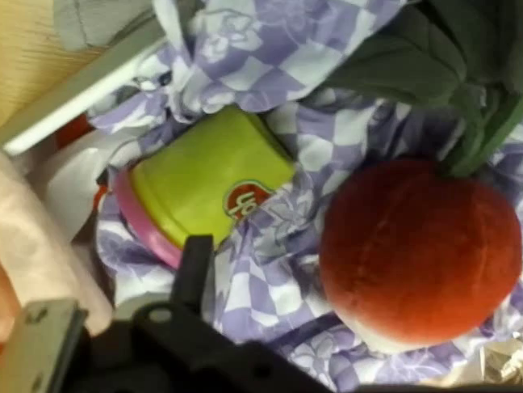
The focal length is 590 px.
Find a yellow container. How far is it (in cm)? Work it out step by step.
Position in the image: (205, 173)
Opposite edges: (134, 232), (275, 138)
Apparent size = sqrt((275 - 134)^2 + (232 - 138)^2) = 169 px
Real size: about 6.1 cm
Depth = focal length * real size / apparent size = 590 * 6.1 / 169 = 21.3 cm
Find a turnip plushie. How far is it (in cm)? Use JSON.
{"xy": [419, 251], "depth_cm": 20.4}
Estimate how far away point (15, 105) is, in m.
0.36
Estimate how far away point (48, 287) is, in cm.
21.8
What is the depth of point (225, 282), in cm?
24.3
